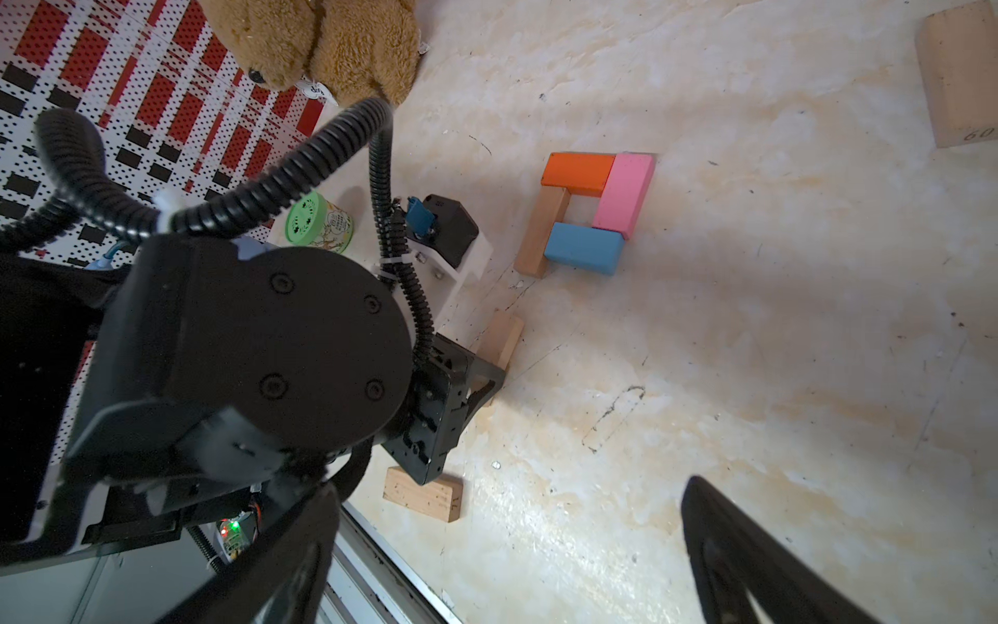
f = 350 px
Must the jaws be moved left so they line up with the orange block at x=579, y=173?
no
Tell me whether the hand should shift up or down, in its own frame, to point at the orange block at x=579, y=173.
up
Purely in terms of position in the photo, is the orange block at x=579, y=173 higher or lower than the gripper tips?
higher
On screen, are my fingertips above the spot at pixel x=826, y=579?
yes
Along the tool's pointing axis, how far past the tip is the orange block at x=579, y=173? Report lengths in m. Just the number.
0.248
